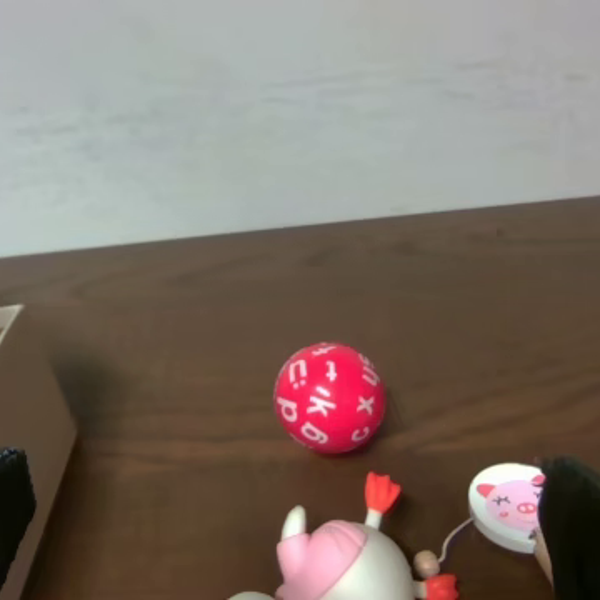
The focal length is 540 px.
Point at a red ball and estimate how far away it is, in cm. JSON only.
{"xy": [329, 385], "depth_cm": 28.4}
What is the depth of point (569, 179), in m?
0.58
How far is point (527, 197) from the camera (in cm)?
59.1
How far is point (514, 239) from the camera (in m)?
0.52
